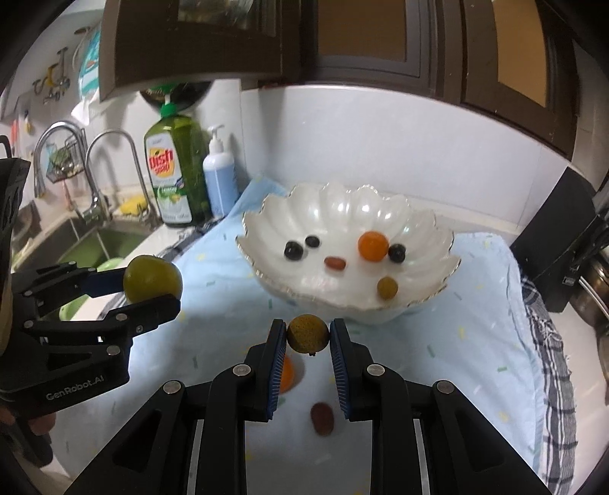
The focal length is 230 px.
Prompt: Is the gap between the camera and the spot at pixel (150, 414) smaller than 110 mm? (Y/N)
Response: Y

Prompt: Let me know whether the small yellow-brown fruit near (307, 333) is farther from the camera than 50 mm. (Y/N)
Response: Y

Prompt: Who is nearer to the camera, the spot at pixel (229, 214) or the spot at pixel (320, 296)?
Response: the spot at pixel (320, 296)

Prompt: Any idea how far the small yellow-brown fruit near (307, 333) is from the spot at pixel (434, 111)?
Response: 392 mm

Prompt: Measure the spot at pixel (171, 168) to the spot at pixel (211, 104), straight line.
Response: 155 mm

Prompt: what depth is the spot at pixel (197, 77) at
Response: 193 mm

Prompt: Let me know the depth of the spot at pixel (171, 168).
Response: 341 mm

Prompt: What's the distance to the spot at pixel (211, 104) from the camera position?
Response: 359 mm

